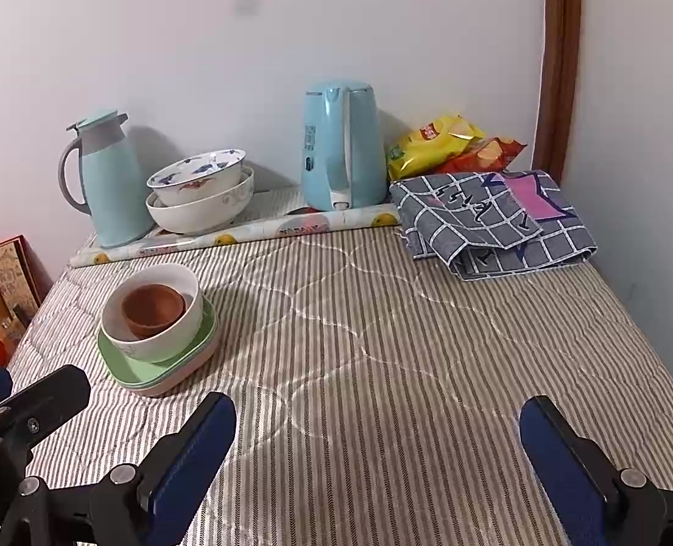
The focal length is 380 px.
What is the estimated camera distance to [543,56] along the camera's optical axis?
579 mm

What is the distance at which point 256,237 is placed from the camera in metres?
0.563

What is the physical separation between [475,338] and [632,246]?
0.374 metres

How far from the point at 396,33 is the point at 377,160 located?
0.840 feet

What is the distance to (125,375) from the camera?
351mm

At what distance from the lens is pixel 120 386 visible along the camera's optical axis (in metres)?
0.369

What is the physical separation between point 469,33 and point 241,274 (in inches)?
23.08

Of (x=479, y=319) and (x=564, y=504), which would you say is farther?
(x=479, y=319)

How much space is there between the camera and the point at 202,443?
9.2cm

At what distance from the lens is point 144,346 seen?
327 millimetres

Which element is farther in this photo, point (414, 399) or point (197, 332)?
point (197, 332)

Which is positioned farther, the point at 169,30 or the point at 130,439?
the point at 169,30

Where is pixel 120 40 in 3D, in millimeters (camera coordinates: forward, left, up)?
(528, 425, 445)

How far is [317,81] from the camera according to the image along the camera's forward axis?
620 mm

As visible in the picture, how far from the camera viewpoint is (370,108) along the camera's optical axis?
0.541 m

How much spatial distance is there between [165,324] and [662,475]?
51.4 centimetres

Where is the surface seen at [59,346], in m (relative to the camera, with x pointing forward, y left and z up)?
(0.429, 0.406, -0.096)

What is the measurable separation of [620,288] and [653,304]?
93 mm

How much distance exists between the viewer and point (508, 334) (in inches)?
14.88

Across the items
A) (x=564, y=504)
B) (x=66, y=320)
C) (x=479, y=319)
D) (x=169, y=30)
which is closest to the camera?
(x=564, y=504)

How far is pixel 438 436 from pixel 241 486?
177mm

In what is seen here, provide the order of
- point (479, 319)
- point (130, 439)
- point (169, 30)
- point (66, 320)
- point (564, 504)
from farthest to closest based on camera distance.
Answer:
point (169, 30) → point (66, 320) → point (479, 319) → point (130, 439) → point (564, 504)

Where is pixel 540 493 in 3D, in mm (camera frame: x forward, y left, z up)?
(235, -163, -181)
